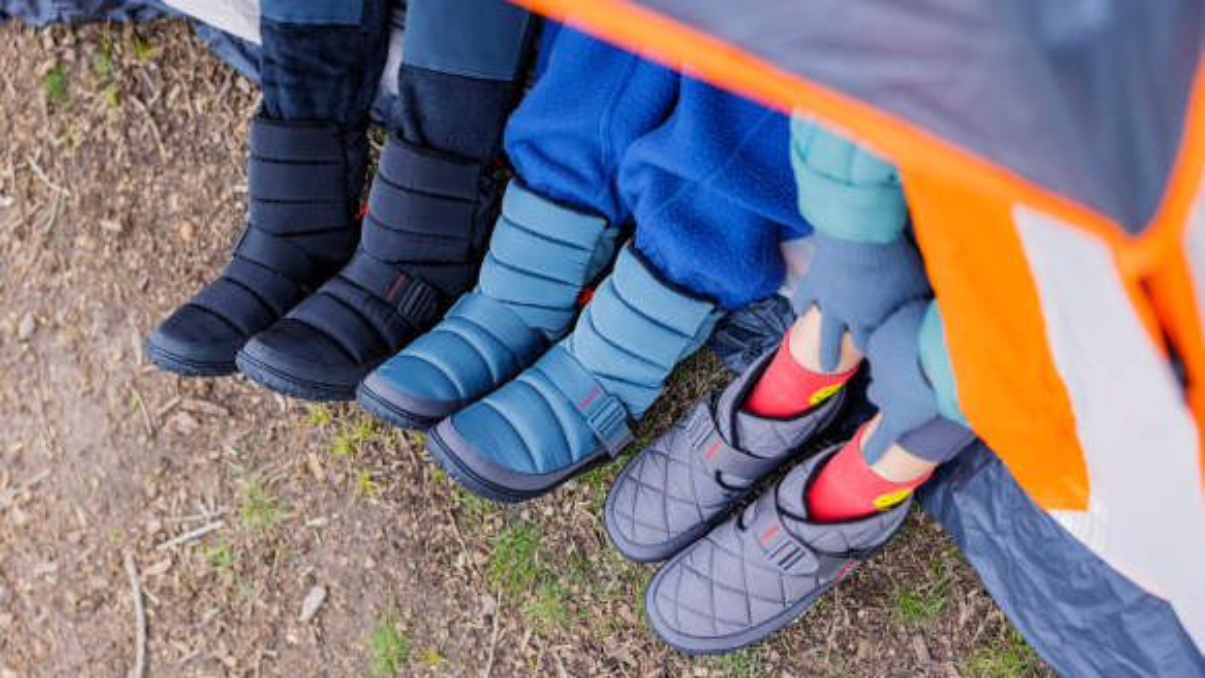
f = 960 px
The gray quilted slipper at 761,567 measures 107 millimeters across.
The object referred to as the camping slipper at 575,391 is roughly 265 millimeters long.
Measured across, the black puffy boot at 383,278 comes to 100 millimeters.
